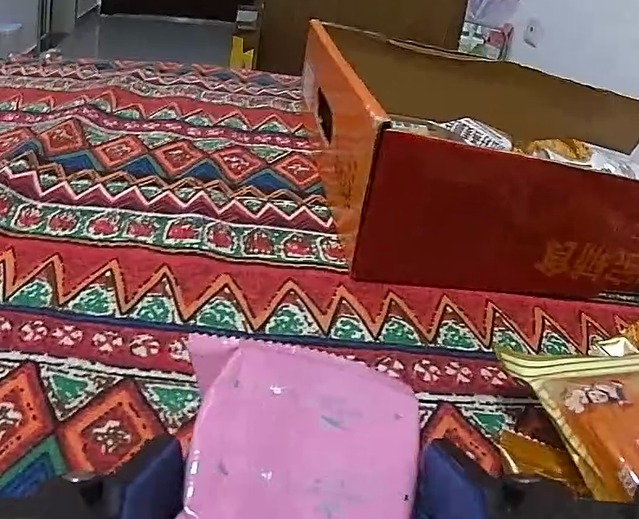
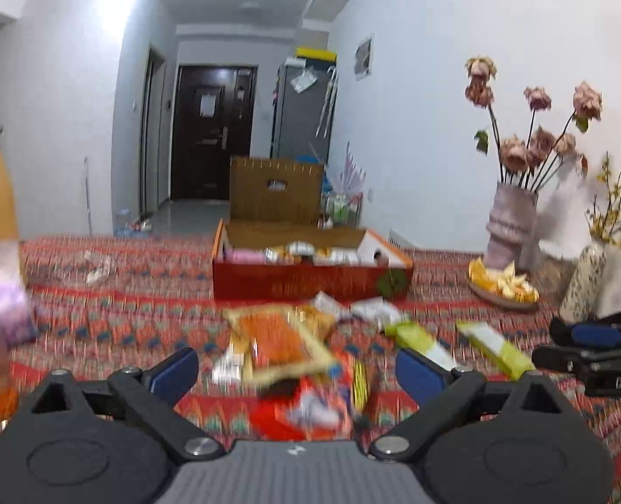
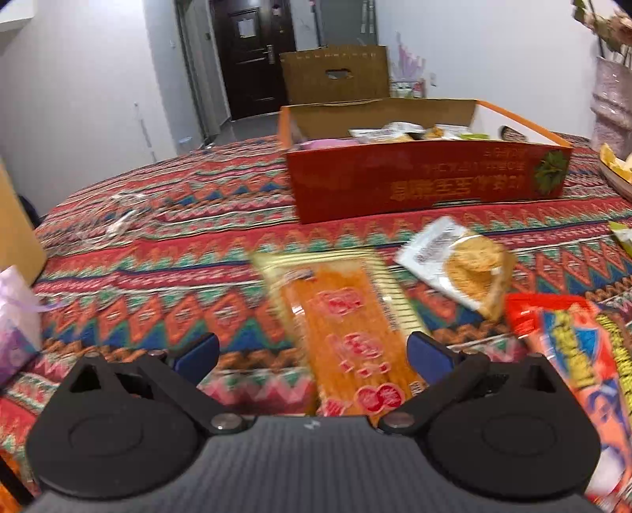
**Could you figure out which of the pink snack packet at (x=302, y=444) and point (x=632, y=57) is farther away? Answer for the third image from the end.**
Point (x=632, y=57).

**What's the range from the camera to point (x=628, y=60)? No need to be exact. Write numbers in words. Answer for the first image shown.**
One hundred twenty-five centimetres.

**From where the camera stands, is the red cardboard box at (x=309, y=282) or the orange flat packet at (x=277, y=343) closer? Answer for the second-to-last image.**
The orange flat packet.

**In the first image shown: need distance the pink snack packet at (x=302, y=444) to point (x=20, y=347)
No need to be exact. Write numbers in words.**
Eleven centimetres.

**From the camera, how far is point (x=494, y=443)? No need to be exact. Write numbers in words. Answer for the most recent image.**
Four centimetres.

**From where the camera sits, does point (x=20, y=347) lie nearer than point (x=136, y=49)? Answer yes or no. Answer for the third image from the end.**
Yes.

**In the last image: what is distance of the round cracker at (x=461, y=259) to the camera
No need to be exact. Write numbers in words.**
Eighteen centimetres.

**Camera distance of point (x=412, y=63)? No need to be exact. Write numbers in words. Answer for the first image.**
Forty-three centimetres.

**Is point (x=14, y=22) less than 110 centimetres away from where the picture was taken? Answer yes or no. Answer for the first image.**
No.

